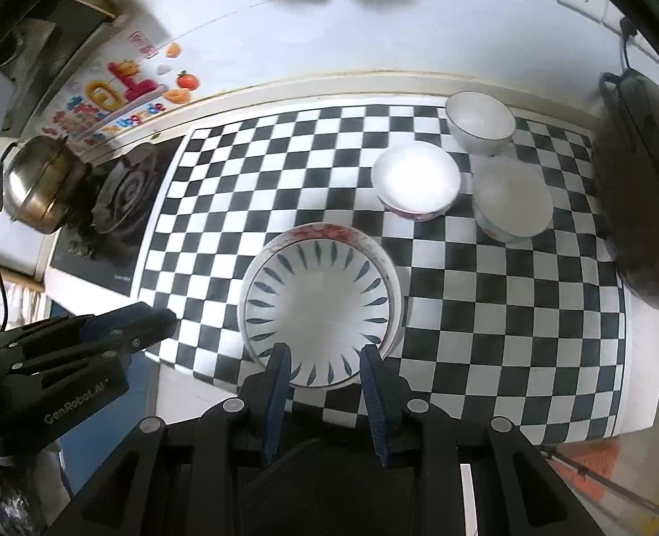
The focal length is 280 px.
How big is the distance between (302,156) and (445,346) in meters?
0.359

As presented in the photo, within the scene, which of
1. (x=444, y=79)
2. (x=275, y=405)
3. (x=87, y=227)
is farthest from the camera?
(x=87, y=227)

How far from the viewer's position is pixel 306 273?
0.353m

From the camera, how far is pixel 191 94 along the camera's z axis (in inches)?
19.85

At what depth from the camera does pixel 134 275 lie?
0.459m

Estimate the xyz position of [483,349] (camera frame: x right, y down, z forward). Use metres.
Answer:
(0.187, 0.096, 0.293)

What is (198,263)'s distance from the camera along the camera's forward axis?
432 mm

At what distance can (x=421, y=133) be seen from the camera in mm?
400

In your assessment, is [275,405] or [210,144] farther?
[210,144]

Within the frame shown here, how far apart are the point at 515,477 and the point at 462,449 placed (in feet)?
0.065

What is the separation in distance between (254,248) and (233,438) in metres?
0.364

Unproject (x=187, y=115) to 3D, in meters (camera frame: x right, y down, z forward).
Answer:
(-0.347, -0.381, 0.559)

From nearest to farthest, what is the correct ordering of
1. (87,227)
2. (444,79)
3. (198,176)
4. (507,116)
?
1. (507,116)
2. (444,79)
3. (198,176)
4. (87,227)

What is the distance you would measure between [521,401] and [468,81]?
50.0 cm

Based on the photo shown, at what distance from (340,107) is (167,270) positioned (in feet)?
1.407

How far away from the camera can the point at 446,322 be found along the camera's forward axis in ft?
1.034

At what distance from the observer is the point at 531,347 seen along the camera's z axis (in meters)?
0.275

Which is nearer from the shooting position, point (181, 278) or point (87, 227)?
point (181, 278)

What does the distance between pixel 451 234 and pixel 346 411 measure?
0.858 feet

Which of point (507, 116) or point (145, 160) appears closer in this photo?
point (507, 116)

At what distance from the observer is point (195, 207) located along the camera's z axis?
474mm

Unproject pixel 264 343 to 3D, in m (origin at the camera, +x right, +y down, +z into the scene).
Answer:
(-0.080, 0.092, 0.330)

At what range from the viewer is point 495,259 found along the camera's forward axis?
0.319 meters
